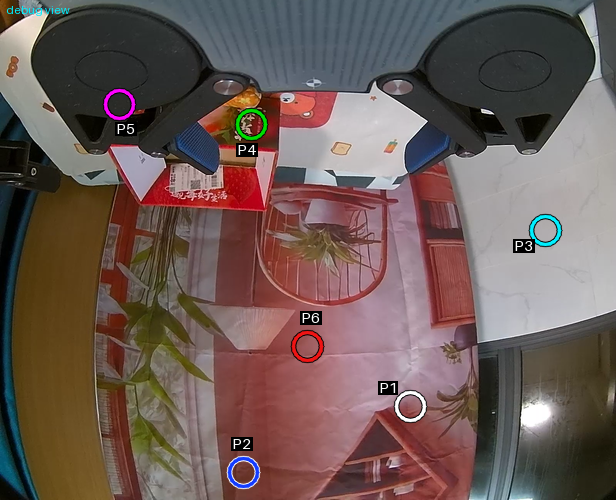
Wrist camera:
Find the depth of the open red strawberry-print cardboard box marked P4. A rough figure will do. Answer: 0.45m.
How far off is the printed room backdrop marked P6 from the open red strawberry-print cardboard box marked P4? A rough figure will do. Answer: 0.58m.
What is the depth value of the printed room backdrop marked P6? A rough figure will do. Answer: 0.76m.
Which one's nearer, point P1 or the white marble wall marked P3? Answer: Point P1.
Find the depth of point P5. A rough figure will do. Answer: 0.06m.
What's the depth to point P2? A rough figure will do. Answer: 0.59m.
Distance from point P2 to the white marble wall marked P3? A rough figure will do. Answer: 1.33m.
